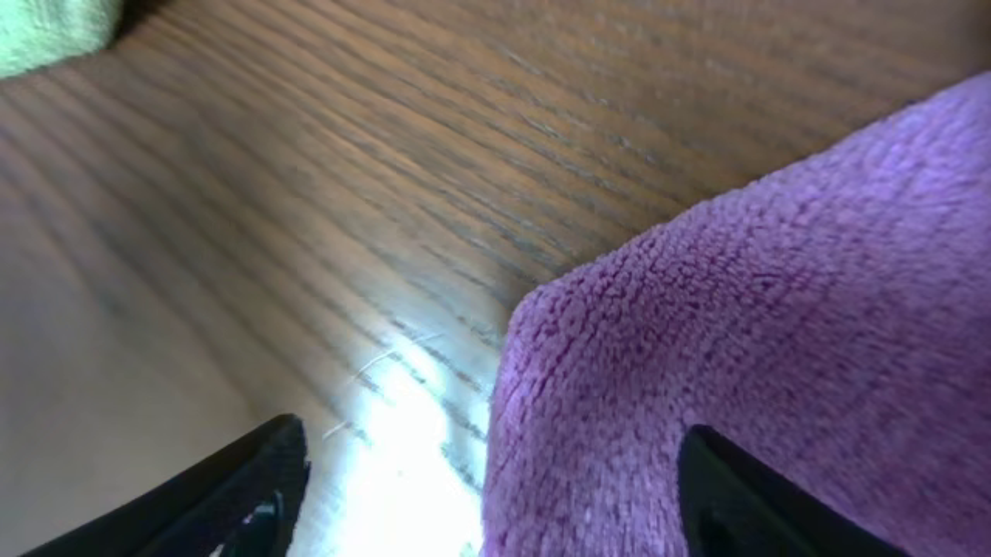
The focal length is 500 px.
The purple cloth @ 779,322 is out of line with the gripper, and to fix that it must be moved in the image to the left.
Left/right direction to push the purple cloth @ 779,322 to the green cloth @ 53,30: left.
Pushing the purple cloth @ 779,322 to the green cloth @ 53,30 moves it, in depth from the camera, farther
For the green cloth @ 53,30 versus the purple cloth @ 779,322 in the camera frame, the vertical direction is up.
